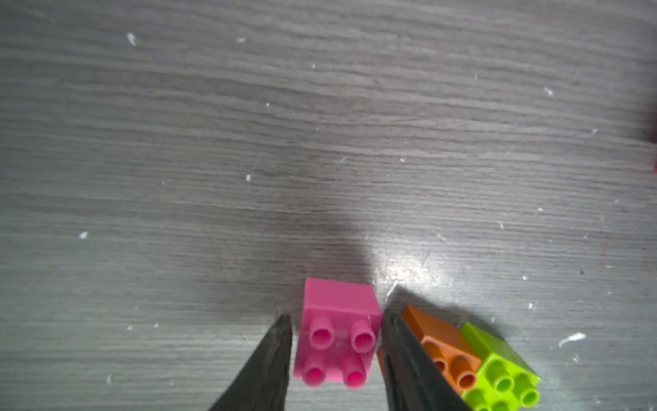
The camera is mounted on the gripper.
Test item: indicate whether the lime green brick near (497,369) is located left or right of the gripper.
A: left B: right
B

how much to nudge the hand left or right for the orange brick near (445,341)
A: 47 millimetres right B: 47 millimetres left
A

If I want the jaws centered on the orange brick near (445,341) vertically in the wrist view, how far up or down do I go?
7 millimetres down

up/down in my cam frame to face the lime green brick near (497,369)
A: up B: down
B

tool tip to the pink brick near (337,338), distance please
7 millimetres

